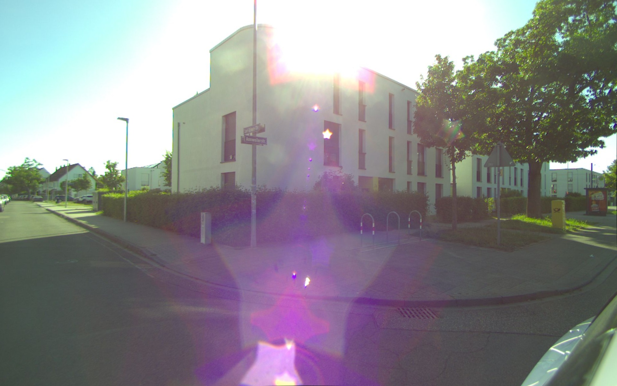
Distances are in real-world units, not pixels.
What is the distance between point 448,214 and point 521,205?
12214 millimetres

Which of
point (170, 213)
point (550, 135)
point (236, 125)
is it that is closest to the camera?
point (170, 213)

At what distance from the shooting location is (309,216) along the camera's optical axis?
35.6 feet

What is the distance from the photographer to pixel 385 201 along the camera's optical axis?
1341cm

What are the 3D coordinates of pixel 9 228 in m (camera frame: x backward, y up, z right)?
(-13.65, -1.62, -12.60)

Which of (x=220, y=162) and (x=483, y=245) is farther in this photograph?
(x=220, y=162)

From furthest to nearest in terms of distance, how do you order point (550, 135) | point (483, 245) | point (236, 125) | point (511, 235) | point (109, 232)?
point (550, 135)
point (236, 125)
point (109, 232)
point (511, 235)
point (483, 245)

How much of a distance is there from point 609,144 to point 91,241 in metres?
29.7

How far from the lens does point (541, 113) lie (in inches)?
685

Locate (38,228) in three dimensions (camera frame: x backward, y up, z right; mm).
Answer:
(-14079, -1656, -11742)

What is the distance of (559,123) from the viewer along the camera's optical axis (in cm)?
1905

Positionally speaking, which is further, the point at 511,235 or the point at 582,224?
the point at 582,224

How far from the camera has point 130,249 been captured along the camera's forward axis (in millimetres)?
9167

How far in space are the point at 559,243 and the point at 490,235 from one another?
6.25ft

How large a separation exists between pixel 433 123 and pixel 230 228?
8.27 metres

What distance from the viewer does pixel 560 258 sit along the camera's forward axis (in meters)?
7.76

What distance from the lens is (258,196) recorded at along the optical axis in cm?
963

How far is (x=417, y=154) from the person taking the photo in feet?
77.7

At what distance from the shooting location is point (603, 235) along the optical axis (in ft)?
39.3

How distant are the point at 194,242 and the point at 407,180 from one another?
1701 centimetres

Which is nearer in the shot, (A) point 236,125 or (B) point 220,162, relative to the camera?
(A) point 236,125

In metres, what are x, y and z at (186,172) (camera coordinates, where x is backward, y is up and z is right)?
(-19.61, 1.02, -7.24)

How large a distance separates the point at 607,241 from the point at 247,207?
11959mm
